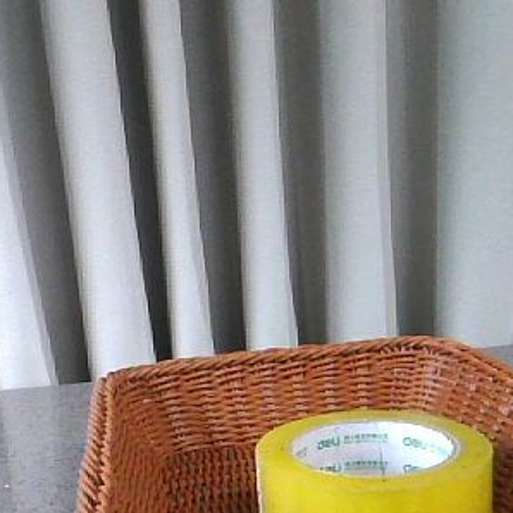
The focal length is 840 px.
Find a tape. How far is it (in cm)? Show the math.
Pixel: (376, 500)
Endpoints: (259, 501), (491, 501)
Span in pixels = 491 - 259 = 232 px
Real span: about 10.4 cm
Depth = focal length * real span / span in pixels = 840 * 10.4 / 232 = 37.7 cm
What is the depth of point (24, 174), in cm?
73.7
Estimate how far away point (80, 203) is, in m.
0.749
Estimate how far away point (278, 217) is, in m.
0.759
